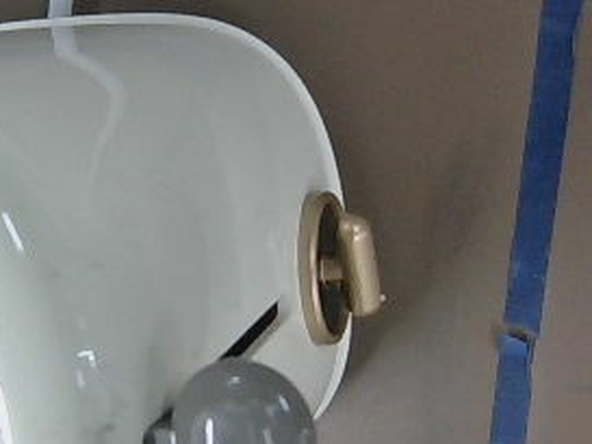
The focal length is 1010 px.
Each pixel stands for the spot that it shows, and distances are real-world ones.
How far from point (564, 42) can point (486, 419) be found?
11.0cm

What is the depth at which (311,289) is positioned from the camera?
0.795 feet

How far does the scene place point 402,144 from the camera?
0.954 feet

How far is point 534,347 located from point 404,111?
76mm

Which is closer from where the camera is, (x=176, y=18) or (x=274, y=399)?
(x=274, y=399)

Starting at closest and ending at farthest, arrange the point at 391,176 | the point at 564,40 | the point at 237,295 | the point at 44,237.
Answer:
the point at 44,237 → the point at 237,295 → the point at 564,40 → the point at 391,176

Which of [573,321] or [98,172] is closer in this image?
[98,172]

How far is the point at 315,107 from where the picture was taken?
29.5 centimetres

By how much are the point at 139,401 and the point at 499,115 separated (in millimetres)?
157

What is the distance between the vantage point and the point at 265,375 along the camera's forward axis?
0.521ft

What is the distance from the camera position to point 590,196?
11.05 inches

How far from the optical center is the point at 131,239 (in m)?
0.171

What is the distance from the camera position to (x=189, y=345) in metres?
0.179

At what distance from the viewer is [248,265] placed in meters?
0.215

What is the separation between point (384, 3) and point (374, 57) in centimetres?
1.5

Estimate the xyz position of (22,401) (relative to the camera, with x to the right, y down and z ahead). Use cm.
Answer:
(-4.2, 2.8, 15.0)

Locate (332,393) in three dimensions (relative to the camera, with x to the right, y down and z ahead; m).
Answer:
(0.010, 0.049, 0.291)

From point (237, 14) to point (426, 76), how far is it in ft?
0.188

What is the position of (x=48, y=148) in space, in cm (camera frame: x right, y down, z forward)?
(-4.1, -1.2, 16.6)

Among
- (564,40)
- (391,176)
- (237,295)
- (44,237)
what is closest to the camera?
(44,237)

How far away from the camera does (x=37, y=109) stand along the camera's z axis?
0.172 m

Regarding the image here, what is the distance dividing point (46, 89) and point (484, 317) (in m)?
0.161

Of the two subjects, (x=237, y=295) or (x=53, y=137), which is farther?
(x=237, y=295)
